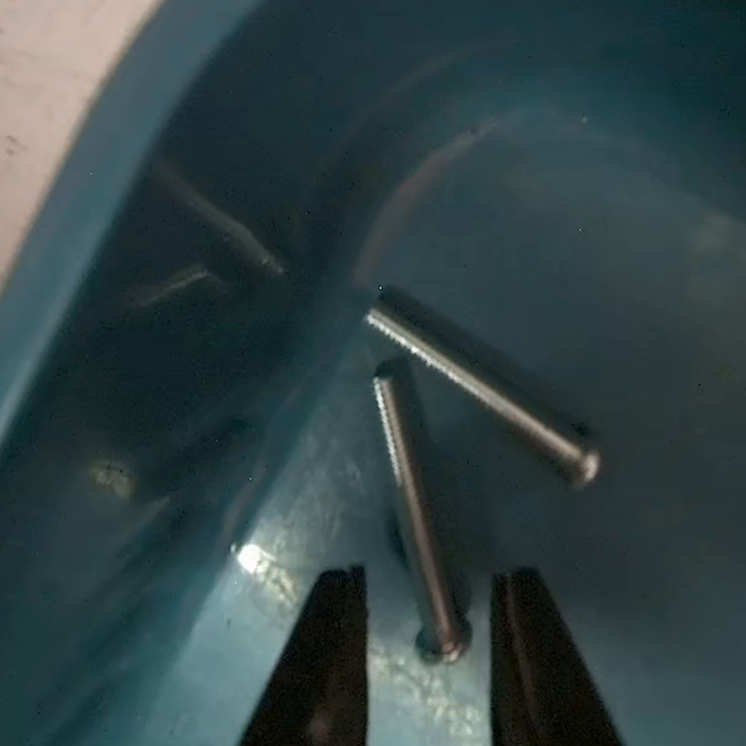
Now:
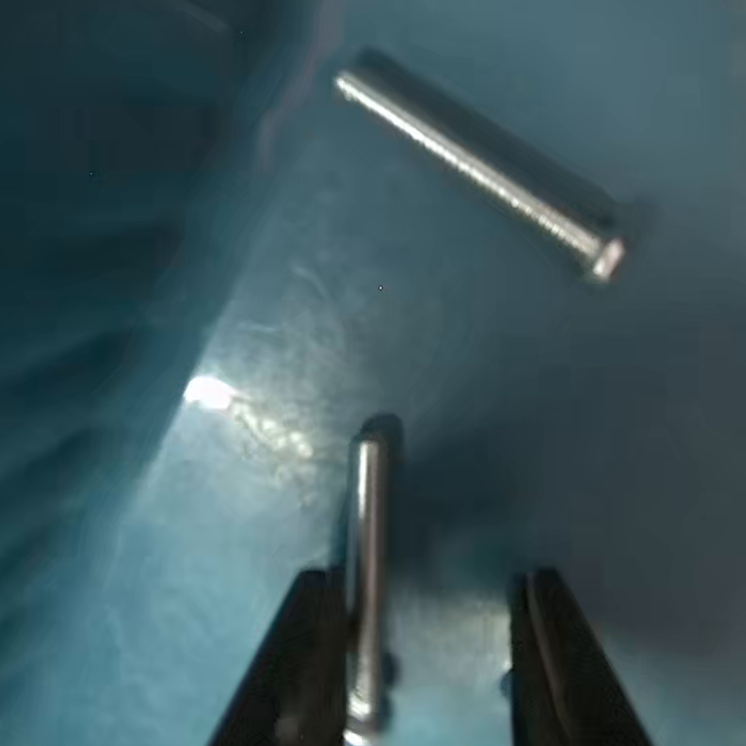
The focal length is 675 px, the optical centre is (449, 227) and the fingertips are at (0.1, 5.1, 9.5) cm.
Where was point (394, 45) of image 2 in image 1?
[414, 285]
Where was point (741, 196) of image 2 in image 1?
[695, 405]
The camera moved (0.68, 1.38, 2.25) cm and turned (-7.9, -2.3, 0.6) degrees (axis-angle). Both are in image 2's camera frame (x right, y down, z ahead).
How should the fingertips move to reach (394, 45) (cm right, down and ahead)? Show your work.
Same point in image 1: (414, 285)
Lens distortion: small, but non-square pixels can throw off triangulation
Depth by eye ≈ 8.9 cm
Right of the camera ≈ -0.7 cm
Down from the camera ≈ -2.2 cm
Offset = (right, down, depth) - fingertips = (-0.7, -2.2, 8.9) - (0.1, 5.1, 9.5) = (-0.8, -7.3, -0.6) cm
If I closed now, would that point be between the fingertips? no
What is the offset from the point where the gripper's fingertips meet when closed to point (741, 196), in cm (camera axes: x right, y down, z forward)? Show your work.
Same point in image 1: (695, 405)
Lens distortion: small, but non-square pixels can throw off triangulation
Depth by eye ≈ 8.9 cm
Right of the camera = (x - centre x) × depth / focal length = (741 - 449) × 8.9 / 675 = 3.9 cm
Down from the camera = (y - centre y) × depth / focal length = (196 - 227) × 8.9 / 675 = -0.4 cm
Offset = (right, down, depth) - fingertips = (3.9, -0.4, 8.9) - (0.1, 5.1, 9.5) = (3.8, -5.5, -0.6) cm
If I closed now, would that point be between the fingertips? no
